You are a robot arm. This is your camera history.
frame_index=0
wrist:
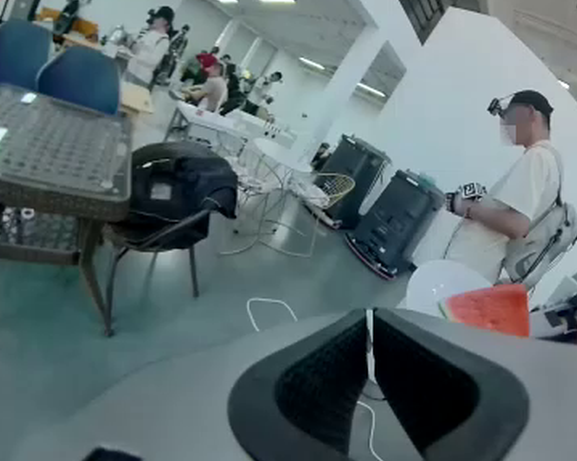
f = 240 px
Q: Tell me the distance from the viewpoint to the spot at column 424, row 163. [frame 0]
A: approx. 281 centimeters
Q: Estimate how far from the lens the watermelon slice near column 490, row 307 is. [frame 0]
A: approx. 16 centimeters
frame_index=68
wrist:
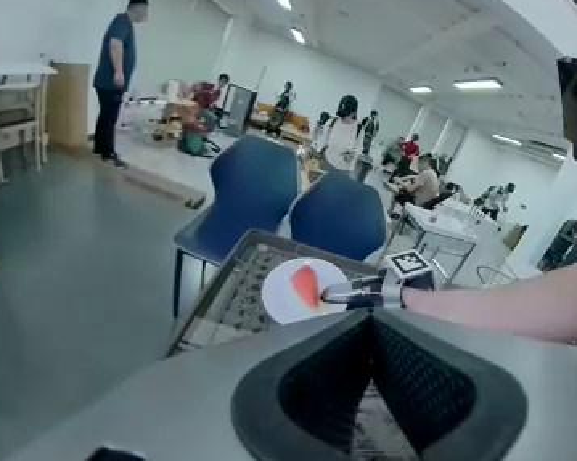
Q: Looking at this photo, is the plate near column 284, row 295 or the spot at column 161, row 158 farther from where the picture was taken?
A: the spot at column 161, row 158
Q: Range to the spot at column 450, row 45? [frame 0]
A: approx. 234 centimeters
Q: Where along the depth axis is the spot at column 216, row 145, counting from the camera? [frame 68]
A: approx. 405 centimeters
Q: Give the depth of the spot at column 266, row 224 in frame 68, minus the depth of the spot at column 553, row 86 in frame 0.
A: -28 centimeters
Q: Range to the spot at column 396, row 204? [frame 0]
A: approx. 228 centimeters
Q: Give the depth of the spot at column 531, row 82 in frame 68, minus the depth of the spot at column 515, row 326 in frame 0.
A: 163 centimeters
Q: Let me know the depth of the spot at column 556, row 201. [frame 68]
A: approx. 150 centimeters
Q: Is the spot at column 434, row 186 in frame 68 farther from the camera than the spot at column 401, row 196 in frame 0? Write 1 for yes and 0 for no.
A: 1
